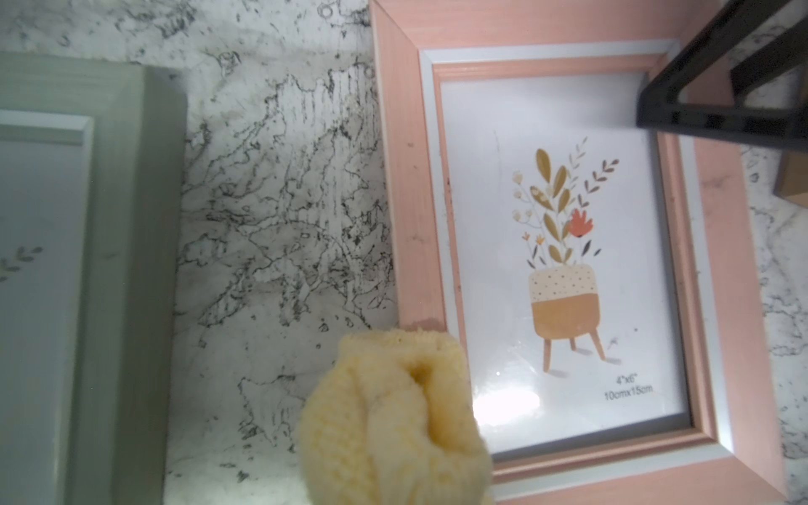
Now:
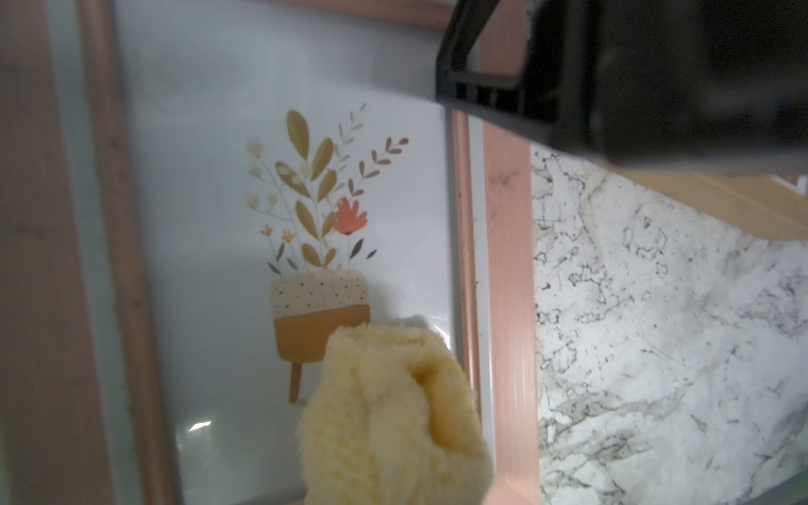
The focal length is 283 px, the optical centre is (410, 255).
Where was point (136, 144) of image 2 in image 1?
[429, 179]
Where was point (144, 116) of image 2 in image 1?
[435, 160]
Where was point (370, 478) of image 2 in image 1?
moved
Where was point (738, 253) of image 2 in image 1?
out of view
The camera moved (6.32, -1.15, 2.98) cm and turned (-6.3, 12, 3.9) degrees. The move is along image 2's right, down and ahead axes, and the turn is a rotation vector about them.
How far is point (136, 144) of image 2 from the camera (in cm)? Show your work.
Same point in image 1: (429, 179)
Lens distortion: small
Corrected for the turn = (429, 179) rotated by (6.3, -12, -3.9) degrees = (362, 144)
Parallax in x = 362 - 136 = 226 px
Pixels from centre = 362 - 410 = -48 px
Depth = (focal length * move right - pixels from centre * move ahead) / parallax = (283 * 6.32 - (-48) * 2.98) / 226 = (1788.56 - (-143.04)) / 226 = 1931.6 / 226 = 8.5 cm
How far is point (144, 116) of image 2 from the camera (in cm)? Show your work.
Same point in image 1: (435, 160)
Lens distortion: small, but non-square pixels can throw off triangulation
Depth ~ 8.5 cm
